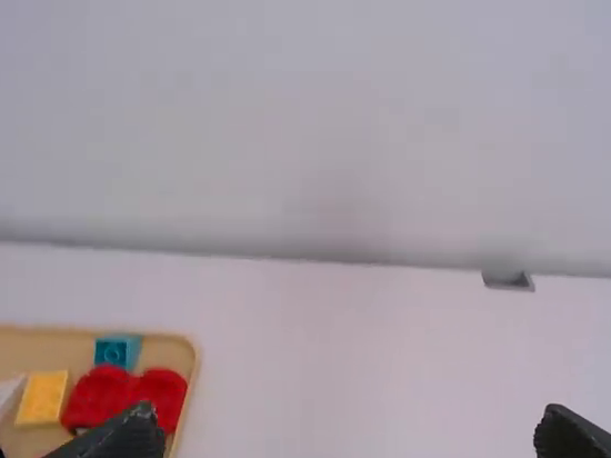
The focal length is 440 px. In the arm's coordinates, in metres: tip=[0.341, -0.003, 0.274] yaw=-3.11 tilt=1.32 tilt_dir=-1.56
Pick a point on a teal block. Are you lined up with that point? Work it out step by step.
Teal block: at (116, 351)
Going straight down, the gripper lands: below the image
Error right in the image ≈ -0.200 m
Error up in the image ≈ 0.213 m
Image right, in the arm's axes = (cos(yaw), sin(yaw)) = (cos(-3.11), sin(-3.11)) = (-1.000, -0.032)
Image up, in the arm's axes = (-sin(yaw), cos(yaw)) = (0.032, -1.000)
Move = error right × image right + error up × image up = -0.200 × (-1.000, -0.032) + 0.213 × (0.032, -1.000) = (0.207, -0.207) m
Goal = tip + move = (0.341, -0.003) + (0.207, -0.207) = (0.548, -0.210) m
Distance to move = √(0.207² + (-0.207)²) = 0.293 m
Lined up (within 0.02 m)? 0.293 ≥ 0.02, so no
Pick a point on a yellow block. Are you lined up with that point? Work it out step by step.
Yellow block: at (42, 398)
Going straight down, the gripper lands: below the image
Error right in the image ≈ -0.247 m
Error up in the image ≈ 0.165 m
Image right, in the arm's axes = (cos(yaw), sin(yaw)) = (cos(-3.11), sin(-3.11)) = (-1.000, -0.032)
Image up, in the arm's axes = (-sin(yaw), cos(yaw)) = (0.032, -1.000)
Move = error right × image right + error up × image up = -0.247 × (-1.000, -0.032) + 0.165 × (0.032, -1.000) = (0.252, -0.157) m
Goal = tip + move = (0.341, -0.003) + (0.252, -0.157) = (0.593, -0.160) m
Distance to move = √(0.252² + (-0.157)²) = 0.297 m
Lined up (within 0.02 m)? 0.297 ≥ 0.02, so no
